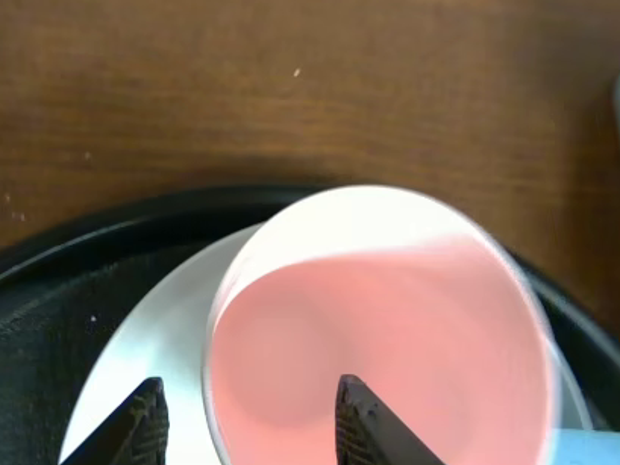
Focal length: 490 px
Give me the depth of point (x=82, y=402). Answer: 146 mm
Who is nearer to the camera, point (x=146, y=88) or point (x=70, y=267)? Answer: Point (x=70, y=267)
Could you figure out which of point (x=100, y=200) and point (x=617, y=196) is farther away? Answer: Point (x=617, y=196)
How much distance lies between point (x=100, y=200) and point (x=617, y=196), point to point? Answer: 249 mm
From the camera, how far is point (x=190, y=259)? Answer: 166 mm
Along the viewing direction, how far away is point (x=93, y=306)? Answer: 170 mm
